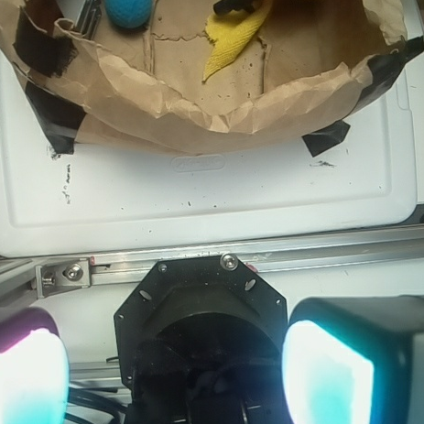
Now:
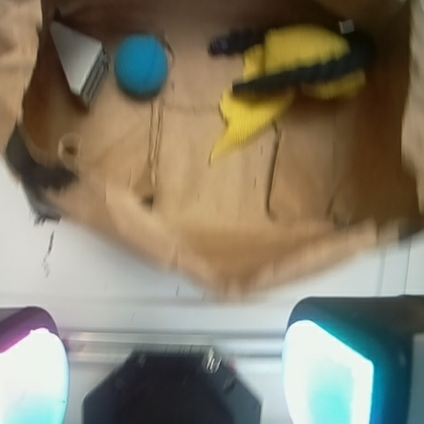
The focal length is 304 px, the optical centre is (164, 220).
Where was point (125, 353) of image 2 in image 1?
[148, 268]
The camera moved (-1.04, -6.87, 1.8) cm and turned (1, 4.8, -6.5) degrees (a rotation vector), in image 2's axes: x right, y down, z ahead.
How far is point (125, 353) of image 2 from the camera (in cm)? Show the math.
Same point in image 1: (148, 268)
Lens distortion: small
With the camera's turn undone = (148, 268) rotated by (-1, -4.8, 6.5) degrees = (117, 270)
Shift in y = 270 − 353 = -83 px
Pixels from centre = 270 − 220 = 50 px
Depth = (focal length × move down − pixels from centre × move ahead) ÷ shift = (304 × (-6.87) − 50 × 1.8) ÷ (-83) = (-2088.48 − 90) ÷ (-83) = -2178.48 ÷ (-83) = 26.2 cm
